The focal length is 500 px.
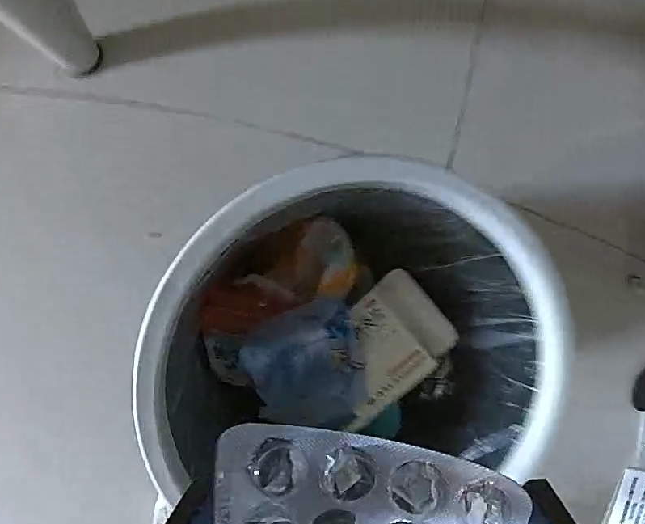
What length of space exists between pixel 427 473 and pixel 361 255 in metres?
0.261

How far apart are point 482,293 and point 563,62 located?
1.408 ft

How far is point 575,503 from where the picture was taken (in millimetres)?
624

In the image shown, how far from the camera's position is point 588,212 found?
58.3 centimetres

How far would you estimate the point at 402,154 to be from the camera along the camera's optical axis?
525 millimetres

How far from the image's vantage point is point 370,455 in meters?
0.115

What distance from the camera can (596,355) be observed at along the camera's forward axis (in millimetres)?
606

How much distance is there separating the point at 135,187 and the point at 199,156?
7.0cm

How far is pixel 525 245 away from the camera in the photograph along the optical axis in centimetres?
26.3

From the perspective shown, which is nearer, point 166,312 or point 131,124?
point 166,312

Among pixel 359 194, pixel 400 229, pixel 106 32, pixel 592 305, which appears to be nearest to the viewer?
pixel 359 194

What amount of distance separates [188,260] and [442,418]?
0.221 metres

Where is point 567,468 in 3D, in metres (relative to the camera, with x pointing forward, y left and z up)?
(0.612, -0.355, -0.289)

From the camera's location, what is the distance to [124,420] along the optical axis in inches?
19.20

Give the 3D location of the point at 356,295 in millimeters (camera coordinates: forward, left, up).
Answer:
(361, -24, -24)

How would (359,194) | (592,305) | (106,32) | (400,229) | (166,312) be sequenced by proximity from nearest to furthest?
1. (166,312)
2. (359,194)
3. (400,229)
4. (106,32)
5. (592,305)

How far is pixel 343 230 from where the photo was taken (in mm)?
364

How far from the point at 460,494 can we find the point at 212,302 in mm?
263

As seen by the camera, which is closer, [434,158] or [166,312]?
[166,312]

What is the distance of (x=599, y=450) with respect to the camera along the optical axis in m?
0.624

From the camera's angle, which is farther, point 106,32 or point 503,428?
point 106,32

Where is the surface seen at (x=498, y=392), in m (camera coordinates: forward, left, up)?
(0.310, -0.118, -0.085)

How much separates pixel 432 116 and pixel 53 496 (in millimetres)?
610
